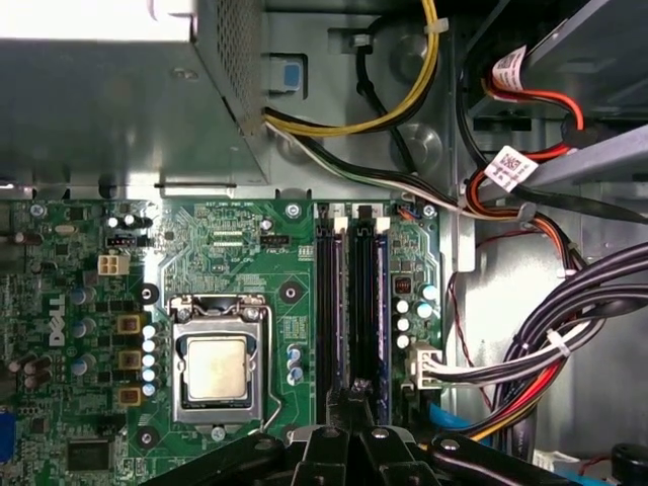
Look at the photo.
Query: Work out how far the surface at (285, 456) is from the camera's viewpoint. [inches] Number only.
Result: 4.1
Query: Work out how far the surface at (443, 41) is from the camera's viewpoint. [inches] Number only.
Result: 9.0
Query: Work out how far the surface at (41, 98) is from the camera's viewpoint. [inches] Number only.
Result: 3.8
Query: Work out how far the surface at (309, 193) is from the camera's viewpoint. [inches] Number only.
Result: 8.8
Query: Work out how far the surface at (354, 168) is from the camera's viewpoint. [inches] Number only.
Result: 8.3
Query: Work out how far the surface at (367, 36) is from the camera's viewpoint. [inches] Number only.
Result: 8.8
